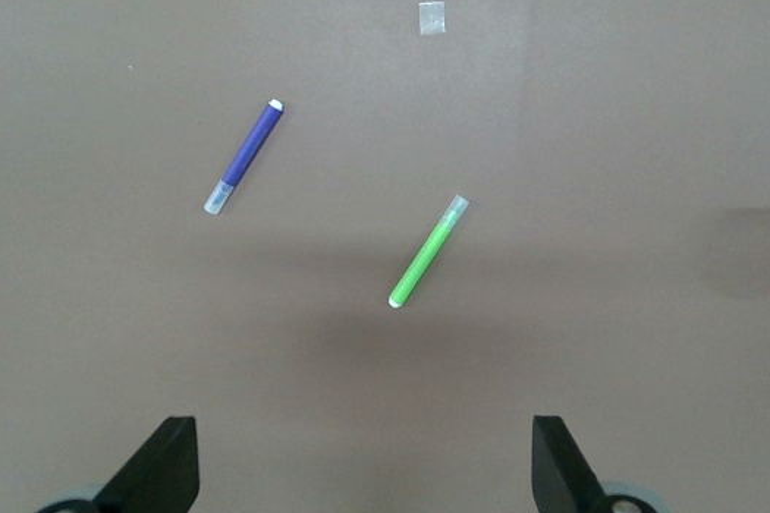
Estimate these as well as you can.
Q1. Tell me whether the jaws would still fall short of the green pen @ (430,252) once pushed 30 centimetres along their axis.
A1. yes

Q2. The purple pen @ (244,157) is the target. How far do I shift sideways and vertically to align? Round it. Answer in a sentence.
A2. The horizontal and vertical correction to target the purple pen @ (244,157) is 15 centimetres to the left and 8 centimetres up.

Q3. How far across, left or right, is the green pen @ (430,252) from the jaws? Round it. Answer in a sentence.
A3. Lining my fingers up with the green pen @ (430,252) takes a sideways move of 4 centimetres to the right.

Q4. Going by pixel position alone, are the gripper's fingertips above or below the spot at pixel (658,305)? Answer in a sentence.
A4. The gripper's fingertips appear below the spot at pixel (658,305) in the photo.

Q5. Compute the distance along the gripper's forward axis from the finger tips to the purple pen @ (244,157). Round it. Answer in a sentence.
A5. The approach depth from the fingertips to the purple pen @ (244,157) is about 41 centimetres.

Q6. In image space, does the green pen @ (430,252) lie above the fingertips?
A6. Yes.

